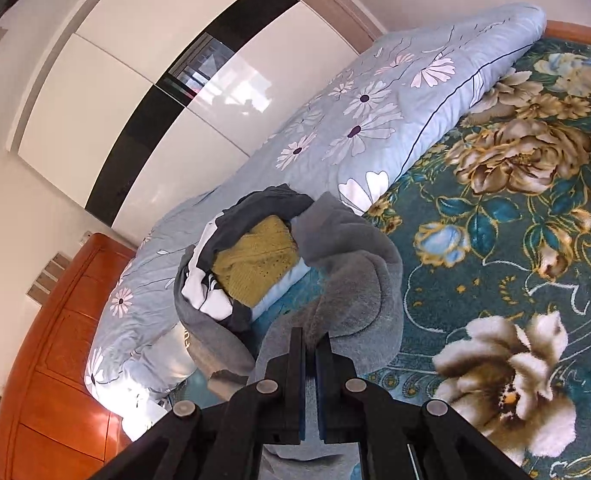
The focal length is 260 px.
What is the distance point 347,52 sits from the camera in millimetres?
1430

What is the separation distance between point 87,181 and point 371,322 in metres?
2.162

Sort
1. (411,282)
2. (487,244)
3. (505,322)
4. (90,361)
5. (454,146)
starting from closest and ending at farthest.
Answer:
(505,322), (487,244), (411,282), (454,146), (90,361)

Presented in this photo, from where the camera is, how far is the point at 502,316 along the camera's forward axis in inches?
7.39

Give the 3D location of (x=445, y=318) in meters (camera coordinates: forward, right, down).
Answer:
(0.239, 0.161, 0.081)

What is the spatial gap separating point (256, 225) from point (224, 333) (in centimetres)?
21.4

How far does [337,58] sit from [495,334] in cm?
183.2

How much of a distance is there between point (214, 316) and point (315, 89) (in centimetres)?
160.1

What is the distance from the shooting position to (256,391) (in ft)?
0.237

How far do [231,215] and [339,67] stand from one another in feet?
5.120

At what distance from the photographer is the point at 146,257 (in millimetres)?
1135

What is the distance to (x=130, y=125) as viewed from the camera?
139.2 cm

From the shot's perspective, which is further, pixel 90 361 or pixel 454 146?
pixel 90 361

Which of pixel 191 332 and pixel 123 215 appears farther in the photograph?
pixel 123 215

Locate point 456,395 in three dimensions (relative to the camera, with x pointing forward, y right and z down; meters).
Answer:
(0.179, 0.152, 0.142)

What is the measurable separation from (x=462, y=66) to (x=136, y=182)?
6.258 feet

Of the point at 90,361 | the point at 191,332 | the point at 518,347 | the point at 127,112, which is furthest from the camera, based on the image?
the point at 127,112

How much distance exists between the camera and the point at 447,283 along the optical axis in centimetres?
26.1

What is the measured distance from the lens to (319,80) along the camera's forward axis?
4.981 ft

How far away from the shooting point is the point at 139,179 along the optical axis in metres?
1.592

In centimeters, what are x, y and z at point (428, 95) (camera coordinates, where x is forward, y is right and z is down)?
(38.7, 23.8, -27.4)

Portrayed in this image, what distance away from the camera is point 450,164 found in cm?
35.1
